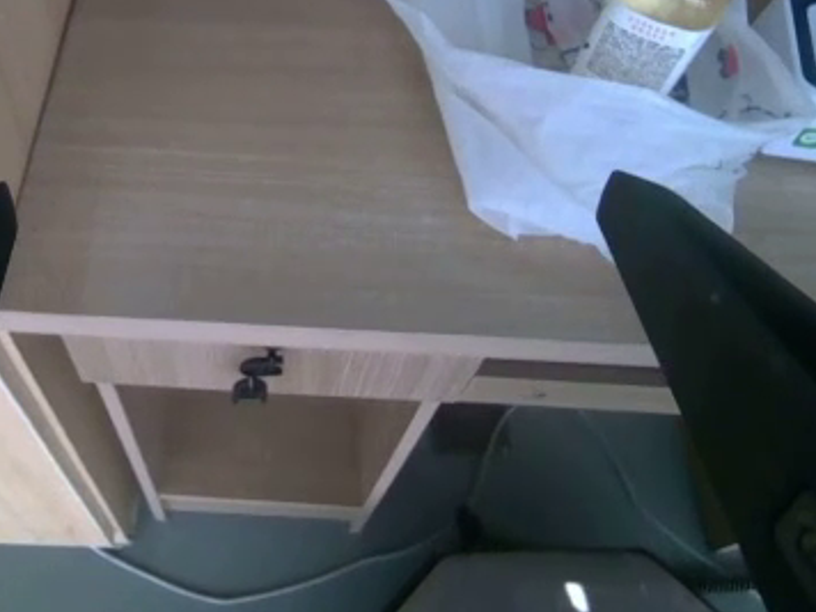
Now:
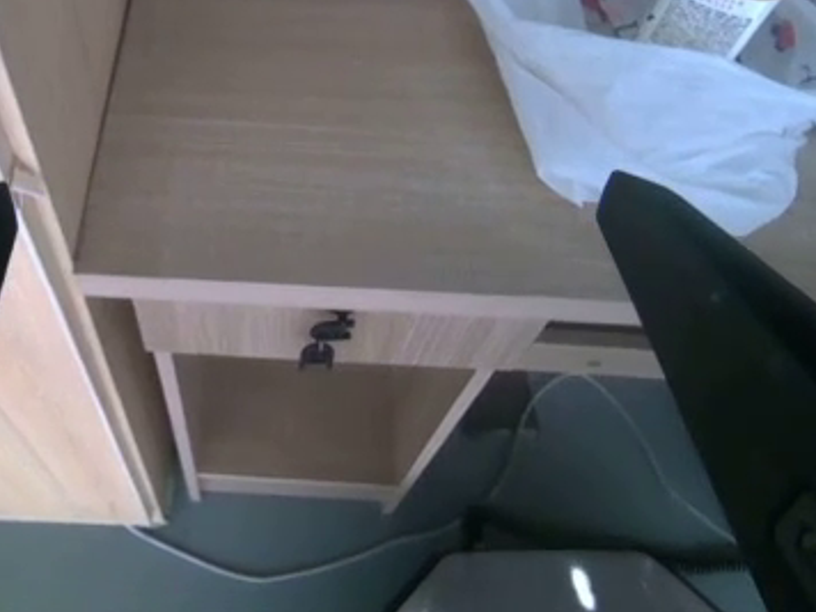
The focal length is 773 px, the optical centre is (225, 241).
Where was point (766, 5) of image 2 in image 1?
[698, 36]
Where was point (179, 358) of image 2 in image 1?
[122, 388]
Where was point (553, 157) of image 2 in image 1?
[487, 189]
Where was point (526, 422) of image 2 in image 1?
[496, 443]
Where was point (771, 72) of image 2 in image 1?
[709, 102]
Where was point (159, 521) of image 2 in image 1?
[121, 542]
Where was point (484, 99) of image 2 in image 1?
[424, 126]
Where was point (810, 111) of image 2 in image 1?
[743, 144]
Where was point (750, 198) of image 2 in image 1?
hidden
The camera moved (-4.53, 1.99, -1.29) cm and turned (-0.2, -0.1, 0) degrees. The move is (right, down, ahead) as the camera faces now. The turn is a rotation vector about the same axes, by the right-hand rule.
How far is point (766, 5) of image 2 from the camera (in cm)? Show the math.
Match in image 1: (698, 36)
Lens distortion: too large to triangulate
Estimated depth ≈ 43.1 cm
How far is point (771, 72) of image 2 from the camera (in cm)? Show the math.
Match in image 1: (709, 102)
Lens distortion: too large to triangulate
Estimated depth ≈ 51.9 cm
